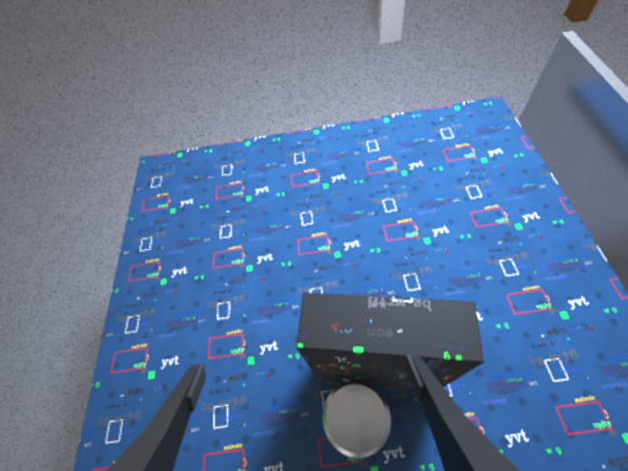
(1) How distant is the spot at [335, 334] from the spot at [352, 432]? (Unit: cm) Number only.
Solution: 13.5
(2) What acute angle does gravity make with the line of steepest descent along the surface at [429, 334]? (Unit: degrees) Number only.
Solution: 90
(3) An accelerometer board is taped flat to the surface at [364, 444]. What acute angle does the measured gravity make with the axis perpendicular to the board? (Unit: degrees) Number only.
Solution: 1
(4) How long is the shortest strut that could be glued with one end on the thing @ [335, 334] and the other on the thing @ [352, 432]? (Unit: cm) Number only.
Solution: 0.8
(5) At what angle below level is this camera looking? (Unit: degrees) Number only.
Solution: 58
